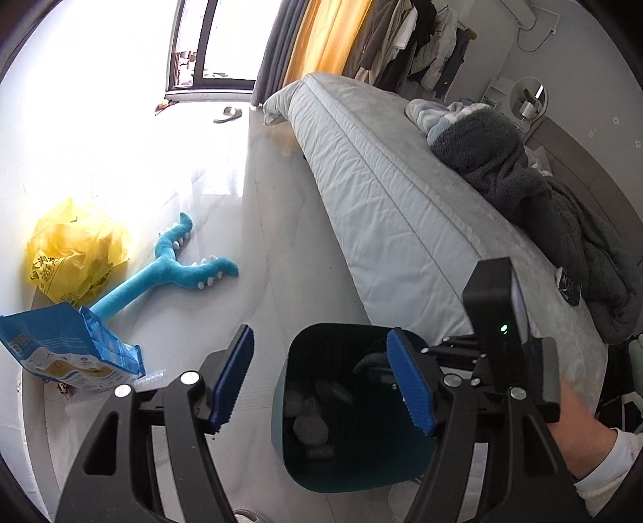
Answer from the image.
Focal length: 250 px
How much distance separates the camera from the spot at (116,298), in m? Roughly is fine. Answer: 0.44 meters
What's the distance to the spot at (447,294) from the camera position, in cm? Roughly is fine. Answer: 30 centimeters
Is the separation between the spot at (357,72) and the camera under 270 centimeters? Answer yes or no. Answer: yes
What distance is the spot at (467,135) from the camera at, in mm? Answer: 342 millimeters
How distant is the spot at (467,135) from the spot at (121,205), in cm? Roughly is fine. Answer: 103 centimeters
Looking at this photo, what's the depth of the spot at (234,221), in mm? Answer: 765 millimeters
